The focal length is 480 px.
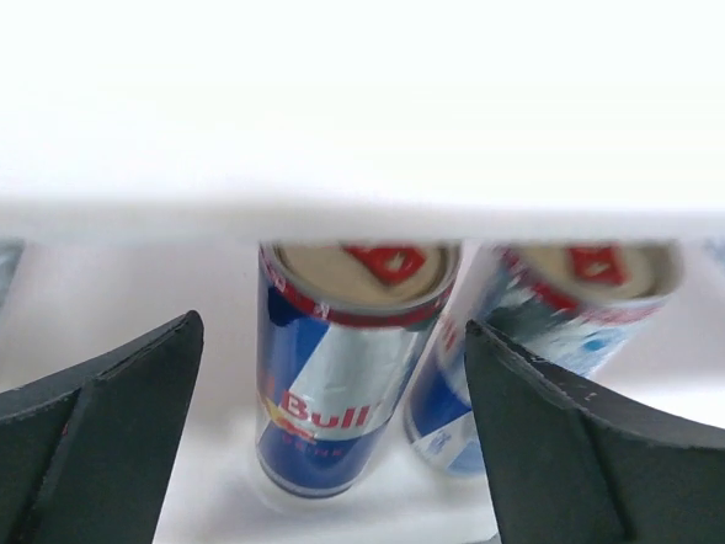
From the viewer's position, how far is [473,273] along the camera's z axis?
6.23 inches

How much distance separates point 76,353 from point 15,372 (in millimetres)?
26

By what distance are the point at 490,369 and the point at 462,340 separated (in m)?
0.040

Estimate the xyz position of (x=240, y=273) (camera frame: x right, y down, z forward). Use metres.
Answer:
(-0.071, 0.001, 0.277)

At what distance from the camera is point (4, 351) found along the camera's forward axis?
223 millimetres

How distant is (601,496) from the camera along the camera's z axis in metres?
0.069

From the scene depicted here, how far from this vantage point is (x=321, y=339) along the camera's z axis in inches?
4.59

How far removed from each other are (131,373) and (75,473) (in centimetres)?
2.4

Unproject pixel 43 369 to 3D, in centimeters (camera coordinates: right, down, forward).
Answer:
(-15.0, 4.6, 22.0)

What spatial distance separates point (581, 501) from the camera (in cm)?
7.5

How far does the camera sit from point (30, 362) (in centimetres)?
22.1

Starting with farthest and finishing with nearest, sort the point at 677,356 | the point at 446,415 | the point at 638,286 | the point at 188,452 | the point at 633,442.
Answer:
1. the point at 677,356
2. the point at 188,452
3. the point at 446,415
4. the point at 638,286
5. the point at 633,442

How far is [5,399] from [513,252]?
0.393ft

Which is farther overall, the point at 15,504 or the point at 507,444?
the point at 507,444

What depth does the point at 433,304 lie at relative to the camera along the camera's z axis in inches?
4.57

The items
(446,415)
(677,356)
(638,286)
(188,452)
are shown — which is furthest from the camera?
(677,356)

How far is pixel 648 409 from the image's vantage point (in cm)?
8.3

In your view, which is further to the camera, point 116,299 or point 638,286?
point 116,299

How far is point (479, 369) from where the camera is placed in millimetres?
135

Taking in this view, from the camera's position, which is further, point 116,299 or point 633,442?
point 116,299

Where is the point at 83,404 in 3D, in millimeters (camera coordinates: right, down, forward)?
(-49, 23, 83)

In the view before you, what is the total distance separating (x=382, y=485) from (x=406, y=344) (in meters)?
0.118

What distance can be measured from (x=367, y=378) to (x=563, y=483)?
58 millimetres
